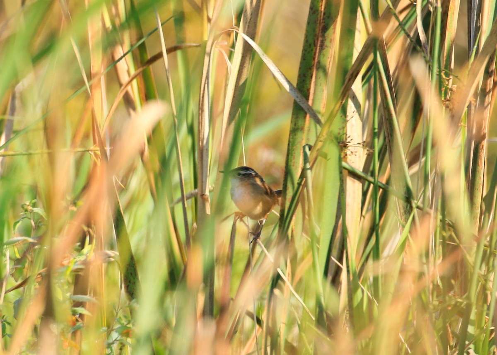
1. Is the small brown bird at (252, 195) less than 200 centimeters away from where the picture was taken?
yes
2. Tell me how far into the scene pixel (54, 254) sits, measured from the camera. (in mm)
537
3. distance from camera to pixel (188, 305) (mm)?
609
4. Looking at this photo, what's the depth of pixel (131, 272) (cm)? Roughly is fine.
68
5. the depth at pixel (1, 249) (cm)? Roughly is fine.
63
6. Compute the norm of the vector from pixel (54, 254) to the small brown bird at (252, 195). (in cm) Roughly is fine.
43
